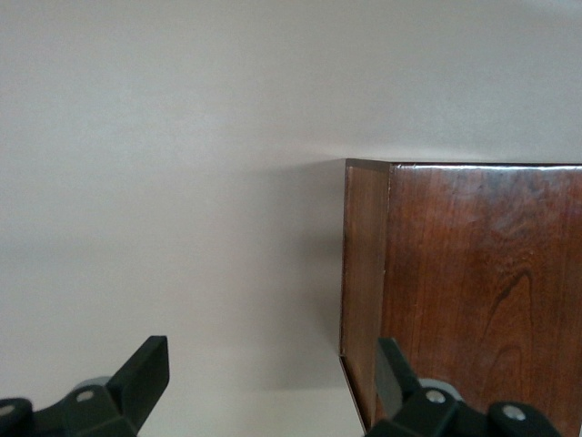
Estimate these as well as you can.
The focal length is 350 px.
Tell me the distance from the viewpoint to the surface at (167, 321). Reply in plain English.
59.1 centimetres from the camera.
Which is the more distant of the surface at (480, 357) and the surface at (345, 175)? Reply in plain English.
The surface at (345, 175) is more distant.
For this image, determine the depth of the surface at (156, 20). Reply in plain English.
That's 50.8 centimetres.
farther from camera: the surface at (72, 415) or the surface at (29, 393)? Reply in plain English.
the surface at (29, 393)
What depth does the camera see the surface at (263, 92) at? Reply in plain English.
Somewhere near 53.6 centimetres.
